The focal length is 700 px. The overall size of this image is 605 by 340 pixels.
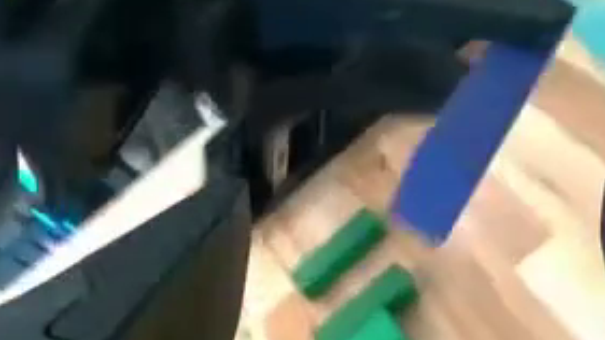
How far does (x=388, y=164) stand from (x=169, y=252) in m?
0.47

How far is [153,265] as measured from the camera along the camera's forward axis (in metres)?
0.08

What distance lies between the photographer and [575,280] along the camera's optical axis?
0.39m

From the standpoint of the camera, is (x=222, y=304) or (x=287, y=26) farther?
(x=287, y=26)

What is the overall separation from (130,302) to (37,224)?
1704 mm

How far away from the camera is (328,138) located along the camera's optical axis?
58.6 cm

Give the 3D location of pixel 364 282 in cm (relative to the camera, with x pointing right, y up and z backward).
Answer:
(4.4, -7.7, -48.9)

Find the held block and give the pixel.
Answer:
(463, 138)

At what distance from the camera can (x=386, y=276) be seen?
46.5cm

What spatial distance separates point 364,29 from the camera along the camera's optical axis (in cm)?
18.2

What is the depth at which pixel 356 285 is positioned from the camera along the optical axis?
492 mm

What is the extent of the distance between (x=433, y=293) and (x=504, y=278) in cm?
4.8

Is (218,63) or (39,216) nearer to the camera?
(218,63)

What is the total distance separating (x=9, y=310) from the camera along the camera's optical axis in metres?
0.07

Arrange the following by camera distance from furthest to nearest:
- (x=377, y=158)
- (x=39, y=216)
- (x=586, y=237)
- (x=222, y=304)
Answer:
(x=39, y=216) > (x=377, y=158) > (x=586, y=237) > (x=222, y=304)

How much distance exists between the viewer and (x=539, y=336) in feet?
1.28

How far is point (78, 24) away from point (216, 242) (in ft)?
0.35

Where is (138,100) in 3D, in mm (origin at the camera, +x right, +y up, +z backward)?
(-45, 20, -198)
